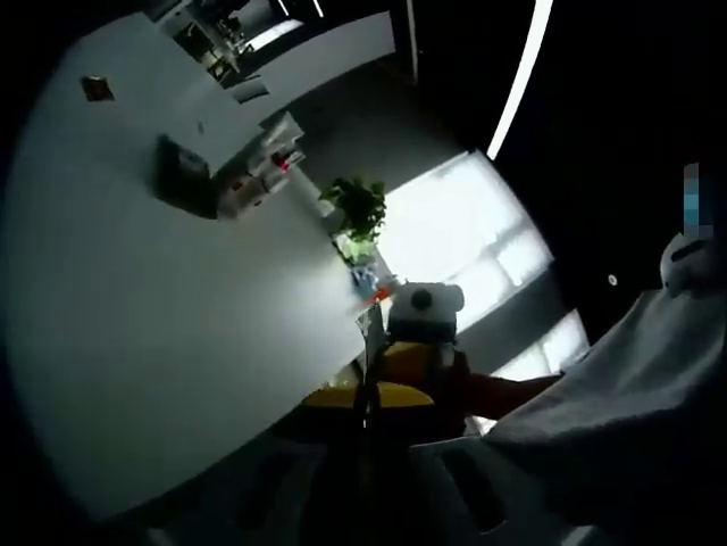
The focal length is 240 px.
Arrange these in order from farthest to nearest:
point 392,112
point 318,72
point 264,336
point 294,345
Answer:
point 392,112 > point 318,72 > point 294,345 > point 264,336

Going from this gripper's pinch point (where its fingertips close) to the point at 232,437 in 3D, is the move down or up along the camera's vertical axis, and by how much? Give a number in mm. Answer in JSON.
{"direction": "down", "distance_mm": 96}

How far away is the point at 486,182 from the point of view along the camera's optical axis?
2540mm

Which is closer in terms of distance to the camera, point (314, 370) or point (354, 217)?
point (314, 370)

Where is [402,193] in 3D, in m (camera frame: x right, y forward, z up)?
(0.401, 2.688, 0.919)

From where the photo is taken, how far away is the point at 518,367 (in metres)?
2.25

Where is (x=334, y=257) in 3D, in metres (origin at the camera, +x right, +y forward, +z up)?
(-0.140, 0.999, 0.064)

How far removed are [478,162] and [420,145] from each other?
2.510 ft

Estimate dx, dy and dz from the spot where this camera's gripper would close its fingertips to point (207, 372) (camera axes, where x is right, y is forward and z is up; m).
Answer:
(-0.148, 0.050, -0.042)

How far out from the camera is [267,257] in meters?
0.43

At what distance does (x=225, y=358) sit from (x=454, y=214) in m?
2.73

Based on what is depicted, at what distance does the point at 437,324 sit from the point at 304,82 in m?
3.11

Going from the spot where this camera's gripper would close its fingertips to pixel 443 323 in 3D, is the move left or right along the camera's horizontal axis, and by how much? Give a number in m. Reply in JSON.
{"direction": "right", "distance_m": 0.083}

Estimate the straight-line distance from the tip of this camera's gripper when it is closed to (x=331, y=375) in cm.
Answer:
31.1

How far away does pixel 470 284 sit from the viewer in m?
2.46

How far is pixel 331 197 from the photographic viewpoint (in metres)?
1.24

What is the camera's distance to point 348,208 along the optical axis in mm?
1214

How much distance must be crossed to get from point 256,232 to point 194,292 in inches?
9.61

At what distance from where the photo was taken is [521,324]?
2302mm

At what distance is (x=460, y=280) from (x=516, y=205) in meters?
1.21

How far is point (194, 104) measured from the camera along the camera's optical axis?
372 millimetres

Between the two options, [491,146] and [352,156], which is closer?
[491,146]

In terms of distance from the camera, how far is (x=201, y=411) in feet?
0.47

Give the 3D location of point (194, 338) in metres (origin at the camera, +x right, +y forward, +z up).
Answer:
(-0.167, 0.182, -0.063)

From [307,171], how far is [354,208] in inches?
78.07

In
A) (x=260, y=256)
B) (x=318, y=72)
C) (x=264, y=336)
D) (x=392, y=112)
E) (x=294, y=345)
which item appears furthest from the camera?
(x=392, y=112)
